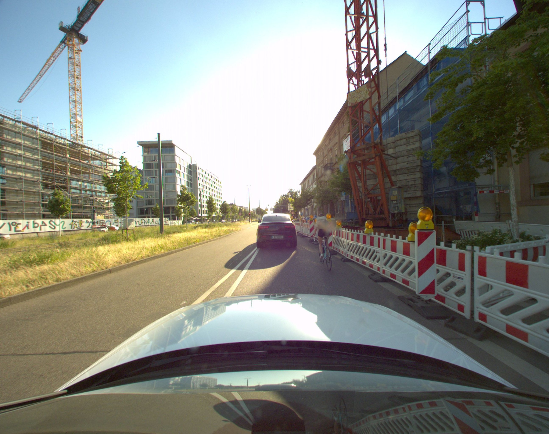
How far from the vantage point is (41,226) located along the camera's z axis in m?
34.3

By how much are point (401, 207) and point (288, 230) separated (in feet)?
16.0

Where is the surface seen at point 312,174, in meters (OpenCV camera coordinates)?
(8.16, -9.66, 49.07)

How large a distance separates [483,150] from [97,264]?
11904 millimetres

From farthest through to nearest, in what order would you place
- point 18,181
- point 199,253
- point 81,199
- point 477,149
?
point 81,199
point 18,181
point 199,253
point 477,149

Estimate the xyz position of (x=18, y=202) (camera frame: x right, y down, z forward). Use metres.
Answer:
(-45.80, -2.26, 36.14)

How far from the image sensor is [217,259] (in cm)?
769

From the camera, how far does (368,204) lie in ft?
30.3

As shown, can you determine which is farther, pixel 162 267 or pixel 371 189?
pixel 371 189

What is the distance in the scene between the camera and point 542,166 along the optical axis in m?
7.65

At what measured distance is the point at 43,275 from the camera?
5.31 meters

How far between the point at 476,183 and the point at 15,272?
1732 centimetres

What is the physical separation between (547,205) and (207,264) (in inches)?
480

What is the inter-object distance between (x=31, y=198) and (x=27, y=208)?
1.95 m

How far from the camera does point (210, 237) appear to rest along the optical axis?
51.0 ft

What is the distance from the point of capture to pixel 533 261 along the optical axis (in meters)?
2.15

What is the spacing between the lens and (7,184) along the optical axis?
35.6 meters

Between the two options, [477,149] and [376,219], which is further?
[376,219]

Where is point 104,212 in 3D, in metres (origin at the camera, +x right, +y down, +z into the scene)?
(-47.10, -0.90, 55.80)

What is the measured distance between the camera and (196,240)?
12468mm

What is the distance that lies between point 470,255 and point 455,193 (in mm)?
11158

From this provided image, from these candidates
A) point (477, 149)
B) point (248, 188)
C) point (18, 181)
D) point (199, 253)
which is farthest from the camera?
point (248, 188)

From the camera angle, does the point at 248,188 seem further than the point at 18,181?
Yes
